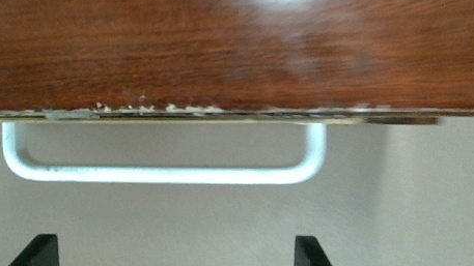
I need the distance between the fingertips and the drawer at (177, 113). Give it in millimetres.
Looks like 60 millimetres.

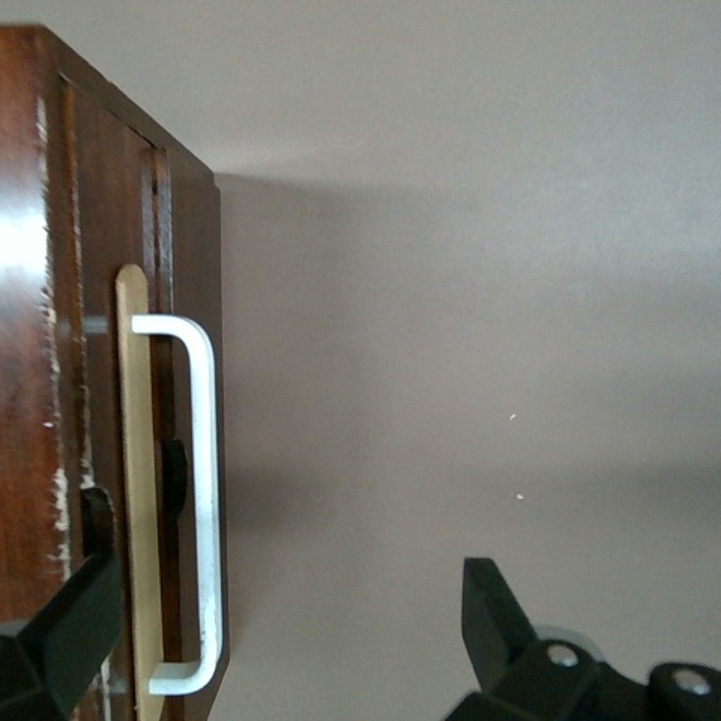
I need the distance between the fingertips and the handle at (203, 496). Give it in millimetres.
Looks like 92 millimetres.

